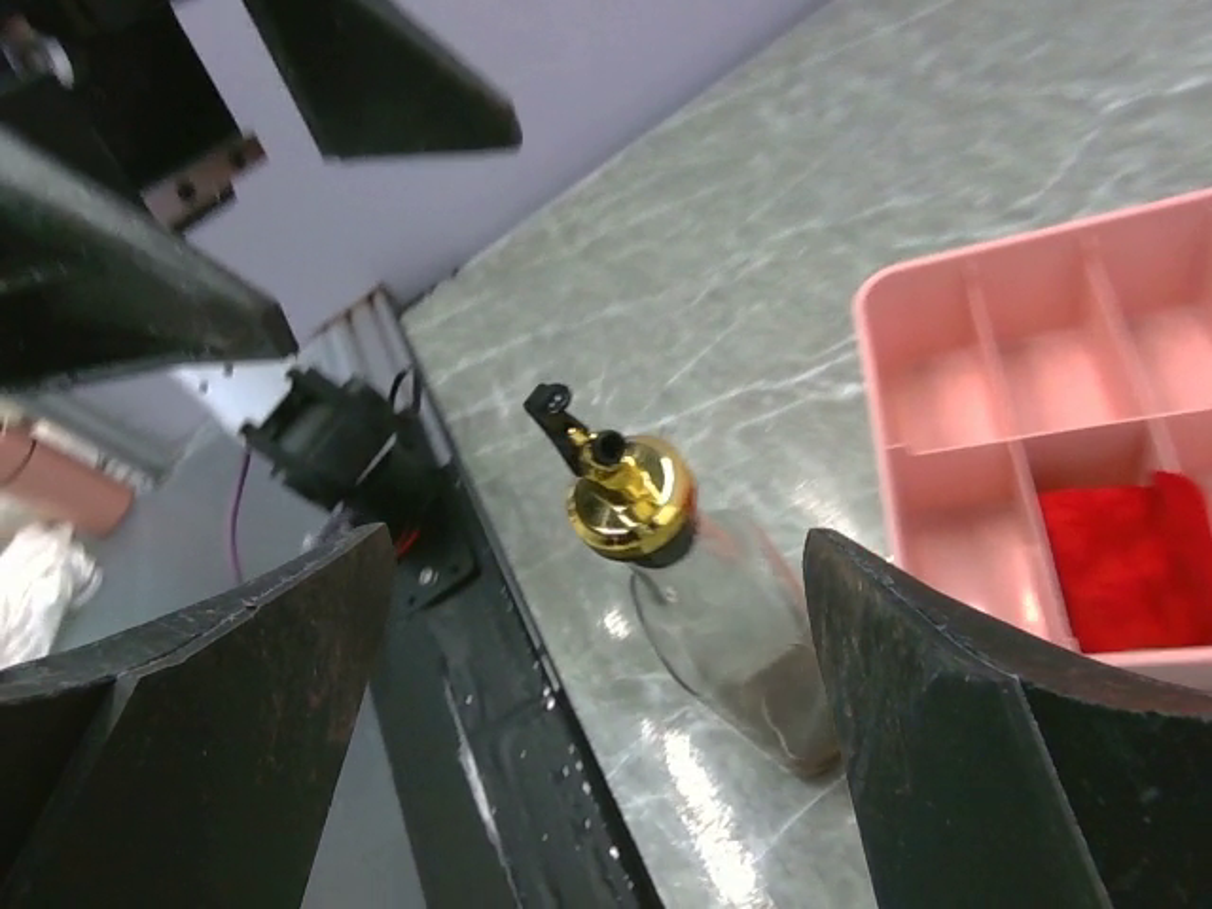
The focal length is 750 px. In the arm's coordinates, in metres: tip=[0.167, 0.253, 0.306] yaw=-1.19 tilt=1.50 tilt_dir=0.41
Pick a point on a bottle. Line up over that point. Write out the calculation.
Bottle: pixel (730, 616)
Where the gripper would land: (859, 799)
Offset right in the image ≈ -0.002 m
Offset up in the image ≈ 0.024 m
Image right, in the arm's axes = (cos(yaw), sin(yaw)) = (cos(-1.19), sin(-1.19)) = (0.372, -0.928)
Image up, in the arm's axes = (-sin(yaw), cos(yaw)) = (0.928, 0.372)
Move = offset right × image right + offset up × image up = -0.002 × (0.372, -0.928) + 0.024 × (0.928, 0.372) = (0.022, 0.011) m
New position = tip + move = (0.167, 0.253) + (0.022, 0.011) = (0.189, 0.264) m
Length of the move = √(0.022² + 0.011²) = 0.025 m
Already lined up (within 0.02 m)? 0.025 ≥ 0.02, so no
